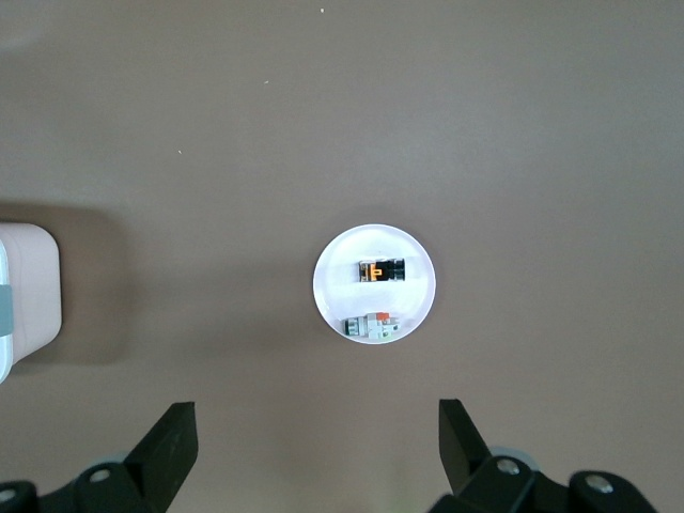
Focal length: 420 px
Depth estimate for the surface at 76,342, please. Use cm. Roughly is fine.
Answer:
67
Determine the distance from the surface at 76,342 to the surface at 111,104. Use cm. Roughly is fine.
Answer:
38
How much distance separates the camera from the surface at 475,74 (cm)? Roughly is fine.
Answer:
60
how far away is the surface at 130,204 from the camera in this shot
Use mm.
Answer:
637
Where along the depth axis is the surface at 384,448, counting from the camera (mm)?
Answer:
679
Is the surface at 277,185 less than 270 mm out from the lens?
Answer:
nope
